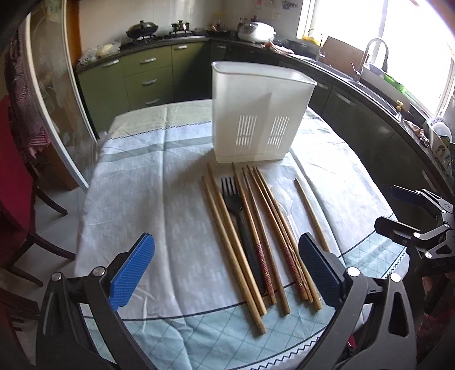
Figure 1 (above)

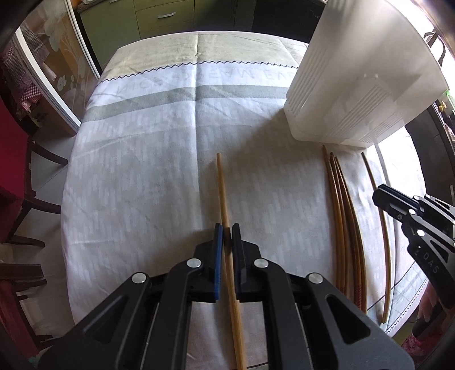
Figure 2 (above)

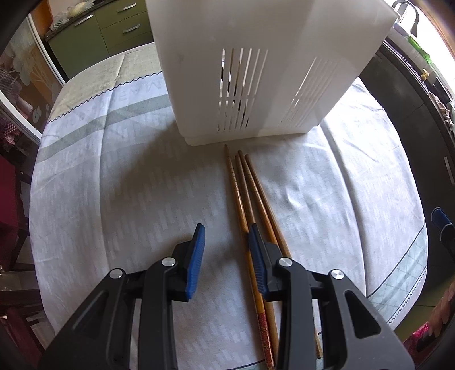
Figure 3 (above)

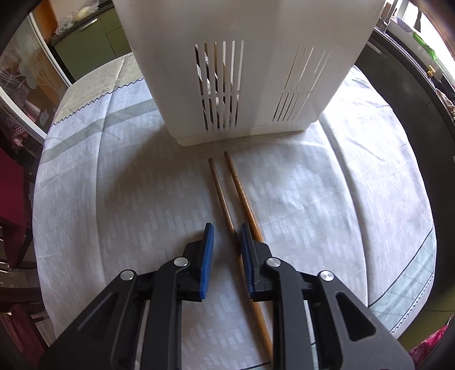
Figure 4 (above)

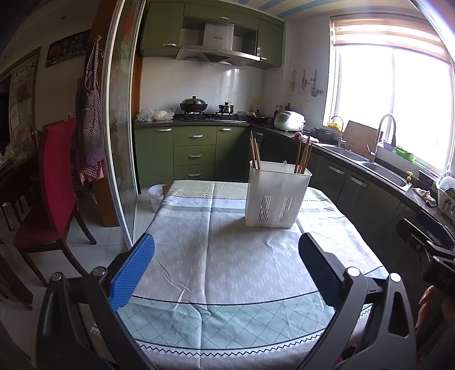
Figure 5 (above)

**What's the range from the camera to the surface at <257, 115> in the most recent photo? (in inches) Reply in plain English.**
I'd say 80.2 inches.

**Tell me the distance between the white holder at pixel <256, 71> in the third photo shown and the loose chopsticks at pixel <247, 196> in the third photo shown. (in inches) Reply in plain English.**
~3.7 inches

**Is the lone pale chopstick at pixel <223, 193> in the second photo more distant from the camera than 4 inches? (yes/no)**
Yes

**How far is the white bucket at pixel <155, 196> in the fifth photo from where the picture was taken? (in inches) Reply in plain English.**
59.5 inches or so.

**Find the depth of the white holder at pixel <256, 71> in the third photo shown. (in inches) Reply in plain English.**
About 3.2 inches.

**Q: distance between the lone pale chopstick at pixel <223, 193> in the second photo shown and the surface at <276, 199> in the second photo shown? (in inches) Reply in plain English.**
About 1.8 inches.

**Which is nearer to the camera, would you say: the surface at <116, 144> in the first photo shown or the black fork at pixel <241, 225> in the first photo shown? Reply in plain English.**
Should be the black fork at pixel <241, 225> in the first photo shown.

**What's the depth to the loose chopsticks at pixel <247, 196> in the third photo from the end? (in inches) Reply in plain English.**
It's about 5.5 inches away.

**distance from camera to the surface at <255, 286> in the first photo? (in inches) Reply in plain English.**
Its depth is about 7.1 inches.

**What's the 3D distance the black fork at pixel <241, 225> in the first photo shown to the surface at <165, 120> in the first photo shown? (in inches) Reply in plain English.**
roughly 11.8 inches

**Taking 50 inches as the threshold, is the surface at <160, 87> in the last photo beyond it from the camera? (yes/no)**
Yes

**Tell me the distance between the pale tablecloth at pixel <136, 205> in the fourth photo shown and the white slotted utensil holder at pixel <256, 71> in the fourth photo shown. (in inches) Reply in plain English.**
It comes to 5.3 inches.

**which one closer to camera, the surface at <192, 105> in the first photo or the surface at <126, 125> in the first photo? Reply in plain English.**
Looks like the surface at <126, 125> in the first photo.

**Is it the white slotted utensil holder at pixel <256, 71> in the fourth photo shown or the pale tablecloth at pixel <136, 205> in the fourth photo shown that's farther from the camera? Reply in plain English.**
I think the pale tablecloth.

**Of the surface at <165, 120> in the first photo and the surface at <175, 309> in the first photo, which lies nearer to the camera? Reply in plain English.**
Looks like the surface at <175, 309> in the first photo.

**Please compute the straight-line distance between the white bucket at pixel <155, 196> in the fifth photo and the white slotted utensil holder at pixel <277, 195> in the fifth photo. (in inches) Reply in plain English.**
My estimate is 53.2 inches.

